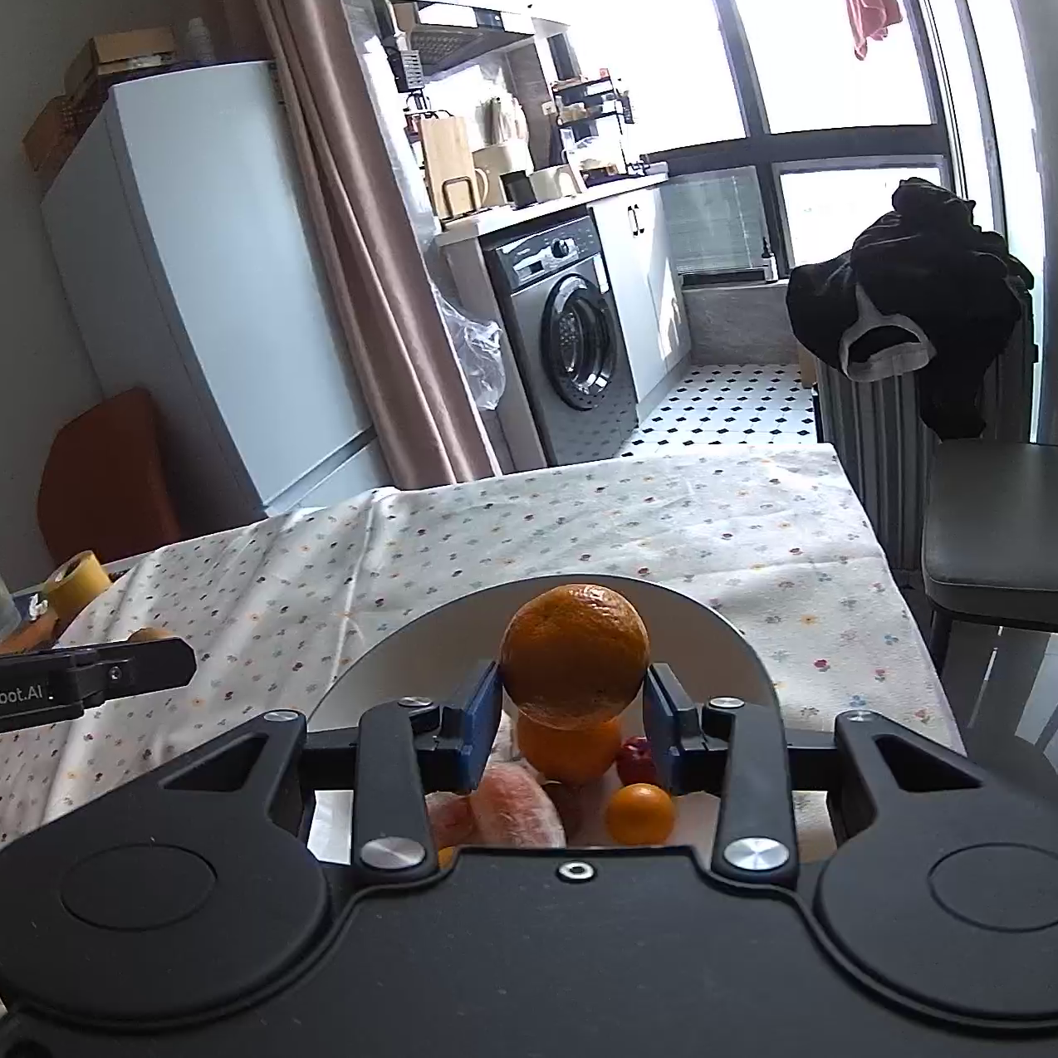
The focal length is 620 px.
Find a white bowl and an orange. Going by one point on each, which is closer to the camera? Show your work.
White bowl: pixel (426, 658), depth ≈ 29.8 cm
Orange: pixel (574, 658), depth ≈ 12.9 cm
Depths: 12.9 < 29.8
Closer to the camera: orange
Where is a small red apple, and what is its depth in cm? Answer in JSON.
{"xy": [629, 767], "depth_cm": 22.1}
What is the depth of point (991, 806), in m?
0.055
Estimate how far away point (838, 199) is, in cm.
216.4
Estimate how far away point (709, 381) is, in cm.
252.6
